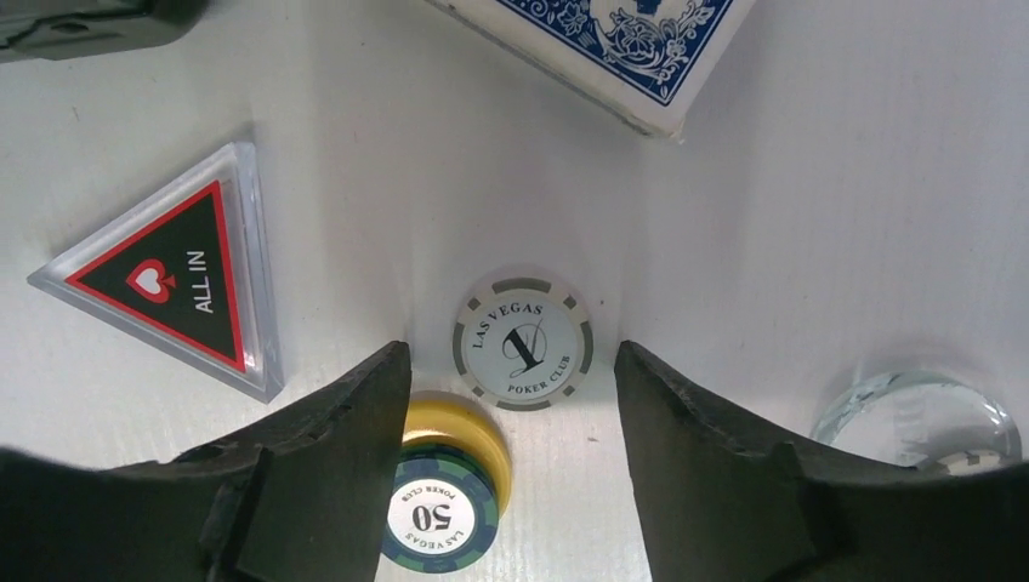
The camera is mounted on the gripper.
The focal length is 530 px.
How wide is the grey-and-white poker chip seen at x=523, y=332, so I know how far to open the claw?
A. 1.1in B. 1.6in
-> B
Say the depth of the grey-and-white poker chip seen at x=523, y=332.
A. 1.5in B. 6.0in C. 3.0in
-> B
